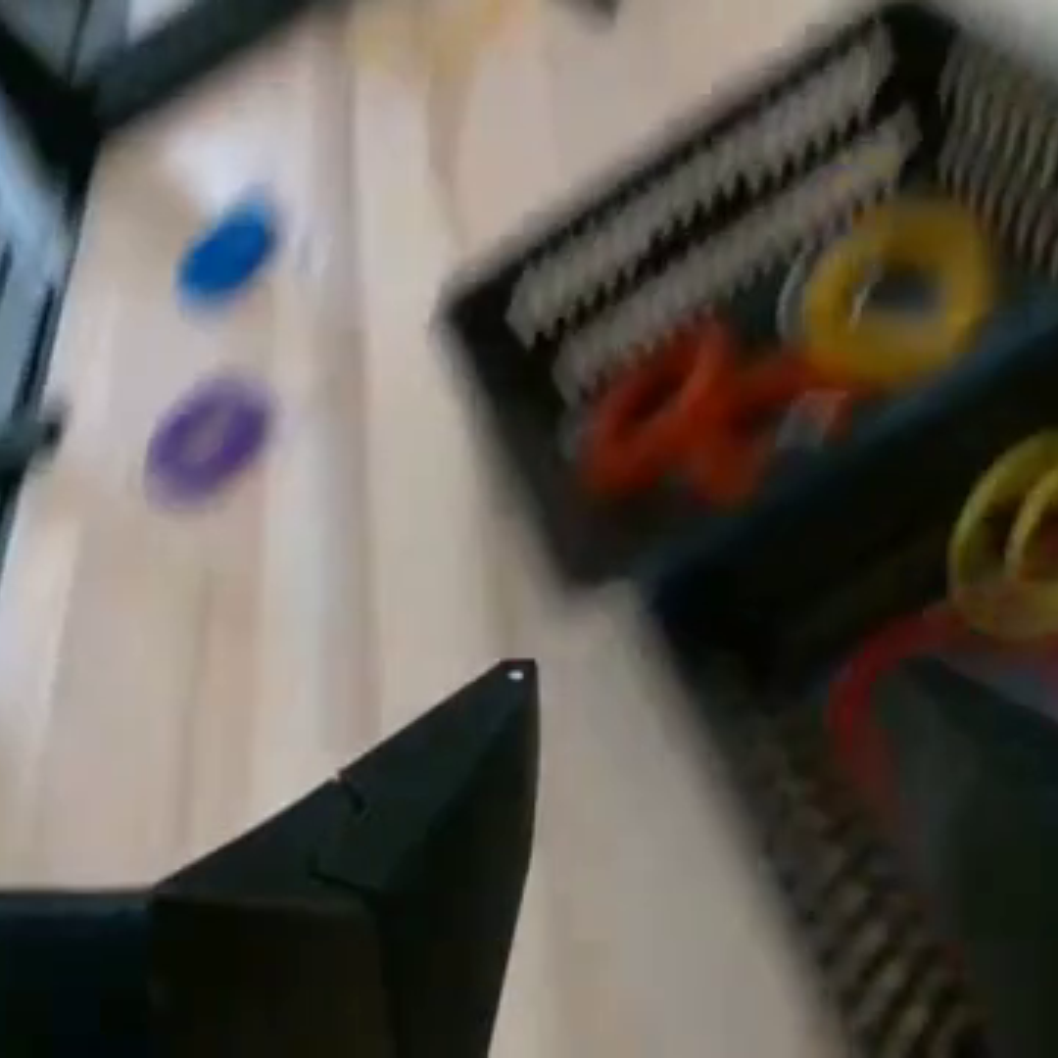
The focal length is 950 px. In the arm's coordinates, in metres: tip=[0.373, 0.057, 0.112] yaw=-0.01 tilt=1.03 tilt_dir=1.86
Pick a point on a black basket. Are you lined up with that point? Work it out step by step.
Black basket: pixel (900, 107)
Where the gripper would land if lowered straight down: (907, 895)
Error right in the image ≈ 0.038 m
Error up in the image ≈ 0.194 m
Image right, in the arm's axes = (cos(yaw), sin(yaw)) = (cos(-0.01), sin(-0.01)) = (1.000, -0.010)
Image up, in the arm's axes = (-sin(yaw), cos(yaw)) = (0.010, 1.000)
Move = error right · image right + error up · image up = 0.038 · (1.000, -0.010) + 0.194 · (0.010, 1.000) = (0.040, 0.194) m
New position = tip + move = (0.373, 0.057) + (0.040, 0.194) = (0.413, 0.251) m
Length of the move = √(0.040² + 0.194²) = 0.198 m
Lined up (within 0.02 m)? 0.198 ≥ 0.02, so no
